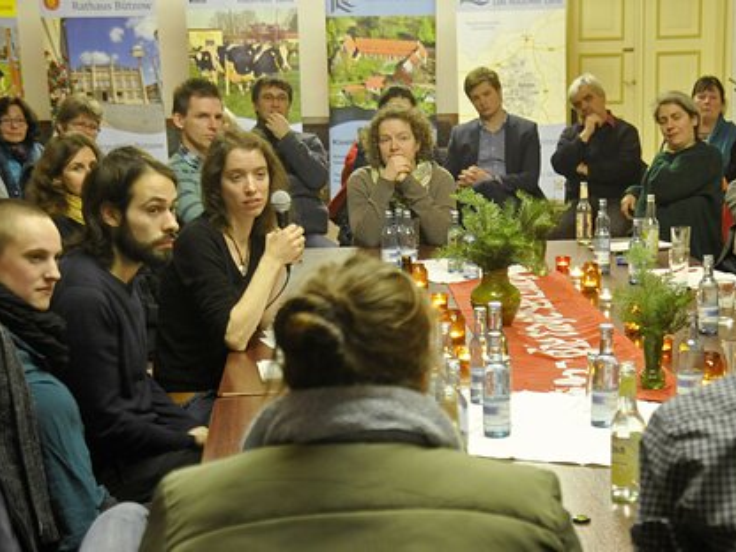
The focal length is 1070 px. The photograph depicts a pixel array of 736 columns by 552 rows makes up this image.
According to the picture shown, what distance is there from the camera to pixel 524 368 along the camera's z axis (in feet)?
8.73

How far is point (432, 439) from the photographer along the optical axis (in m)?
1.30

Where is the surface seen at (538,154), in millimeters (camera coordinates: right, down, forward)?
(1002, -712, 6258)

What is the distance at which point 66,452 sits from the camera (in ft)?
7.44

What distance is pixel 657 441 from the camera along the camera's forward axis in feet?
4.21

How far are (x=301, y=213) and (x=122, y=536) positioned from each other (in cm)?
416

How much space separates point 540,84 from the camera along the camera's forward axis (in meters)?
7.91

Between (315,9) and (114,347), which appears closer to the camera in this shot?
(114,347)

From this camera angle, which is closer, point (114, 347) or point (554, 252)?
point (114, 347)

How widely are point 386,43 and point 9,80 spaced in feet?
8.84

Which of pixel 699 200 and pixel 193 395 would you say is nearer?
pixel 193 395

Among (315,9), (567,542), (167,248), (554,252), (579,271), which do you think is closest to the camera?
(567,542)

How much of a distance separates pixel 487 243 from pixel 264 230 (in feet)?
2.88

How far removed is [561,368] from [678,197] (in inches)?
104

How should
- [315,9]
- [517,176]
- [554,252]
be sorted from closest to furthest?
1. [554,252]
2. [517,176]
3. [315,9]

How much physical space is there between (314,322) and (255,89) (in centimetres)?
497

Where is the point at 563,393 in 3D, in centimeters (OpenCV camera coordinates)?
(45, 27, 244)

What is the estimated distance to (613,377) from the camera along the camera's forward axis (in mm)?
2215

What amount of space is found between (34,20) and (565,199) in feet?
13.9

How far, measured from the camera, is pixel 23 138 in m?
6.30

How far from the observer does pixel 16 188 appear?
6.23 m

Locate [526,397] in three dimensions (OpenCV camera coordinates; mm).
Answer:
(359, 275, 2420)

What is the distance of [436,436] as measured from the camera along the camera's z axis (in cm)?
130
